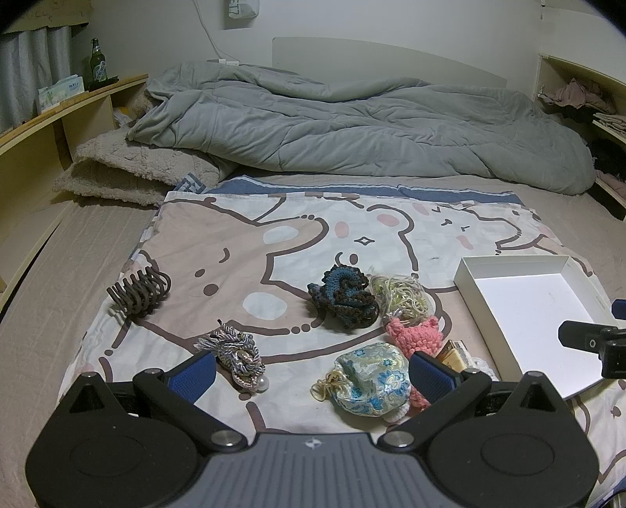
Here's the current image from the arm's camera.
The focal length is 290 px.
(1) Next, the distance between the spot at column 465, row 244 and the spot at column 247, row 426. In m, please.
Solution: Around 0.515 meters, point to point.
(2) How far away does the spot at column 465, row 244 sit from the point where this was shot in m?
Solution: It's 0.536 meters away.
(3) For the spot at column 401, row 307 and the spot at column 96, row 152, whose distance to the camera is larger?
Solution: The spot at column 96, row 152 is further.
